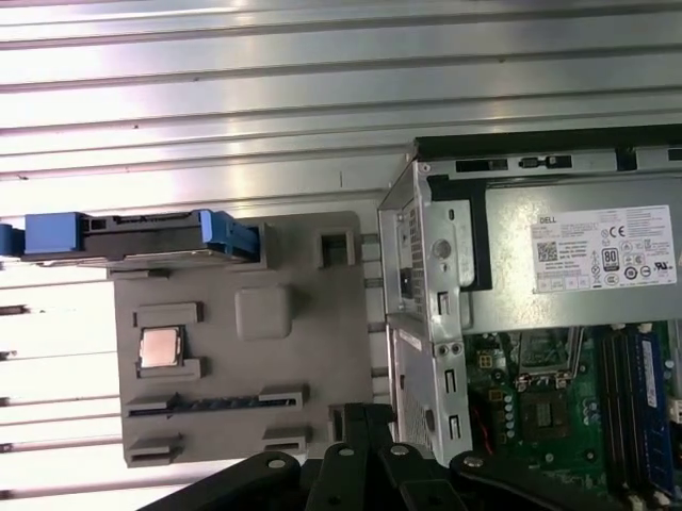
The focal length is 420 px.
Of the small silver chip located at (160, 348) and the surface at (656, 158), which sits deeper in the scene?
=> That's the small silver chip located at (160, 348).
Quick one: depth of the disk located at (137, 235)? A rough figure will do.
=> It's 22 cm away.
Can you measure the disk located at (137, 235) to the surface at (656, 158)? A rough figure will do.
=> Just about 27 cm.
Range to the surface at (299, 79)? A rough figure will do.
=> The camera is 39 cm from the surface at (299, 79).
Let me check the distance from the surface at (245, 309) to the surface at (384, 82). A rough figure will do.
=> Roughly 26 cm in a straight line.
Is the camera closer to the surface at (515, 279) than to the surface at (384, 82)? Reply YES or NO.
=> YES
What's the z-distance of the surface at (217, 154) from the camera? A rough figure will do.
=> Its depth is about 38 cm.
